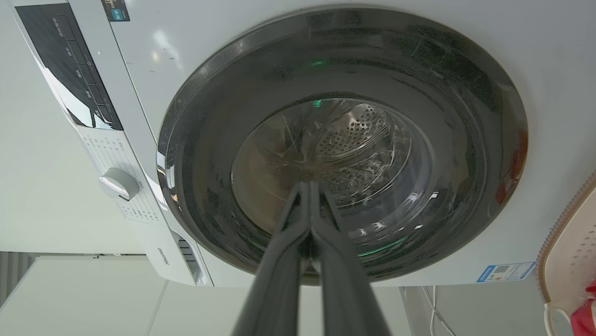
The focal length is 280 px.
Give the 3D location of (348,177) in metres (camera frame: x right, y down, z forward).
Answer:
(0.087, 0.017, 0.479)

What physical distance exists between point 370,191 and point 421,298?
1.00 m

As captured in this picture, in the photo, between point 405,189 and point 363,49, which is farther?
point 405,189

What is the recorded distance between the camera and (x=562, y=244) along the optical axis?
403mm

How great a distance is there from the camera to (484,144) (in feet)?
1.09

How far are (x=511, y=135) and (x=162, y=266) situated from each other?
66.9 centimetres

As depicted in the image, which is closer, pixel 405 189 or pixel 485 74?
pixel 485 74

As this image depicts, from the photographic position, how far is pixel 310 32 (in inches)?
10.70

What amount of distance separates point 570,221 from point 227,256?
0.55 meters

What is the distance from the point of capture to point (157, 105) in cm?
37.5

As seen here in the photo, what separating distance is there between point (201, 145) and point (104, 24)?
175 millimetres

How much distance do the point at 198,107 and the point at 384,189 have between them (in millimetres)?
324

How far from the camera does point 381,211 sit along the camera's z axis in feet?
1.62

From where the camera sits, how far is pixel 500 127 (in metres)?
0.32

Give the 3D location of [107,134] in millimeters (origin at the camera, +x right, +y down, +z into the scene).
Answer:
(-288, -50, 423)

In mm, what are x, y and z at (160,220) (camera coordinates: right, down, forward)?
(-253, 97, 513)

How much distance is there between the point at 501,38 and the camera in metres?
0.30

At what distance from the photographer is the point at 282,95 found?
0.32 metres

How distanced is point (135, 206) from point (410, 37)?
1.647ft

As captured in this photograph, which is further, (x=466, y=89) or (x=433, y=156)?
(x=433, y=156)

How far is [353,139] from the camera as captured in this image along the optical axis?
433 mm
